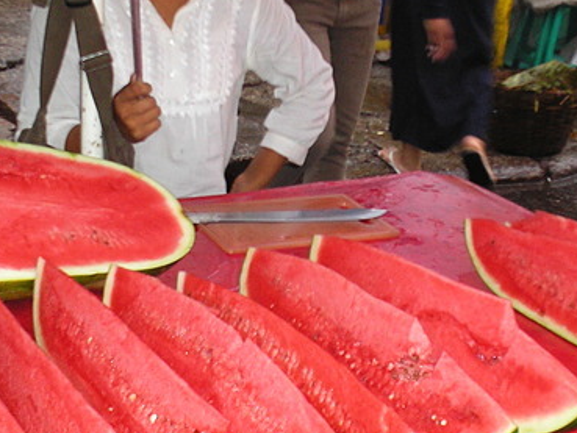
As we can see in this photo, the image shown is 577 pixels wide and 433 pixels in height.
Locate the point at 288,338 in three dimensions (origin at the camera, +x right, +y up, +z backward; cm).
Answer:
(0, -19, -147)

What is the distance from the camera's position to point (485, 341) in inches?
62.9

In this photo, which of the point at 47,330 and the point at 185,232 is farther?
the point at 185,232

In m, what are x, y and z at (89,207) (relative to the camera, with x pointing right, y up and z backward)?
(-0.38, 0.02, -1.83)

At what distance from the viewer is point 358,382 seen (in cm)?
142

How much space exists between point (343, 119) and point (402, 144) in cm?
146

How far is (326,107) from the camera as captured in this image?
9.49 feet

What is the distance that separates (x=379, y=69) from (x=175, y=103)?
201 inches

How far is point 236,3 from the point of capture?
8.77 feet

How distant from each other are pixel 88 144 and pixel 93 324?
96 cm

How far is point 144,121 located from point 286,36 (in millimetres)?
751

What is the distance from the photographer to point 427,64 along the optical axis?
4.80m

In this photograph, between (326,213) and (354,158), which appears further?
(354,158)

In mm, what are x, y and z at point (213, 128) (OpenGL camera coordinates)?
(-208, 243, -2640)

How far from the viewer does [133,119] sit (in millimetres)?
2200

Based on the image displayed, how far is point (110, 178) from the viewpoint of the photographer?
1921mm

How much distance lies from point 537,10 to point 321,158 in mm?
4186

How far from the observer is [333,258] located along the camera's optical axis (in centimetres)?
181

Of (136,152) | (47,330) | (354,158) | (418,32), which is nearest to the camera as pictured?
(47,330)

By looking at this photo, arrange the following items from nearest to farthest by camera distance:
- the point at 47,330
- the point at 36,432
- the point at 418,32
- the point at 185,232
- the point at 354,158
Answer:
the point at 36,432 → the point at 47,330 → the point at 185,232 → the point at 418,32 → the point at 354,158

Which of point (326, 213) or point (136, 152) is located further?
point (136, 152)

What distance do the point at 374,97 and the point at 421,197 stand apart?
15.2 feet

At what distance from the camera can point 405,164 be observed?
207 inches
